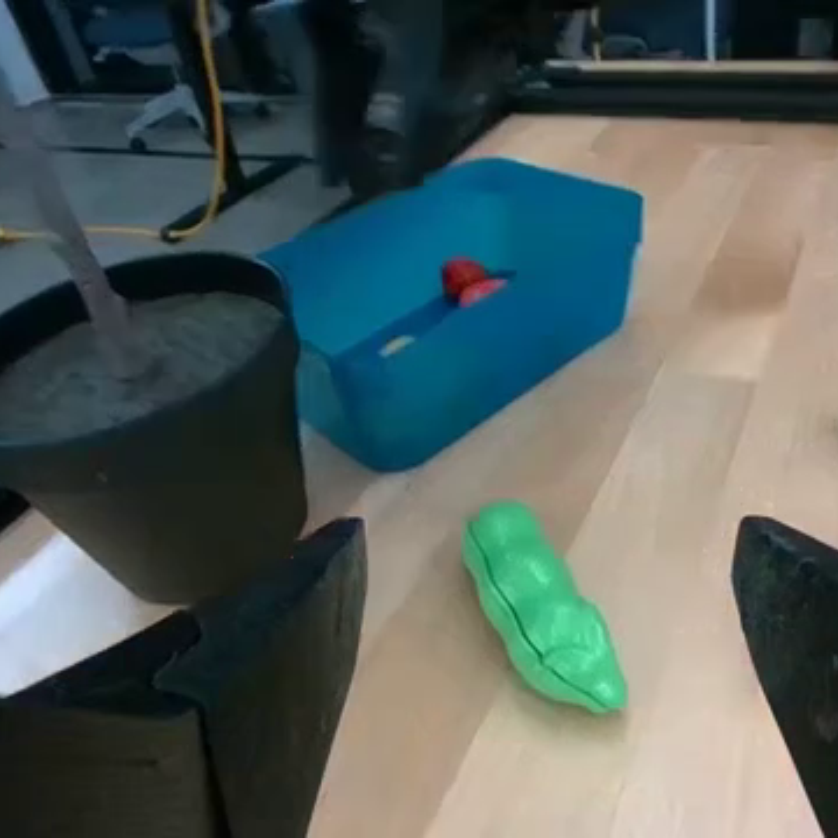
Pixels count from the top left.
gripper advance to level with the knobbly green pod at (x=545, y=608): 10.3 cm
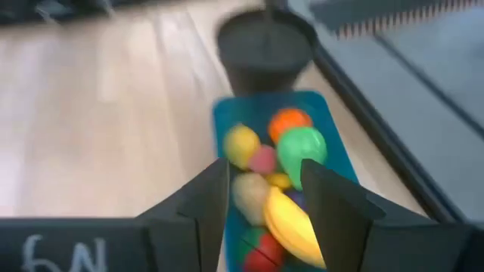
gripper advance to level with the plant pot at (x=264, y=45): 22.5 cm
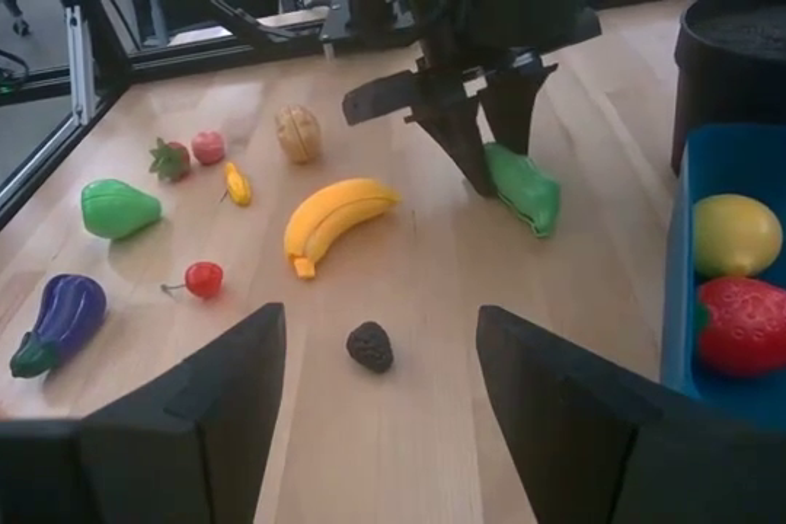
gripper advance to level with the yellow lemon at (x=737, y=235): 12.8 cm
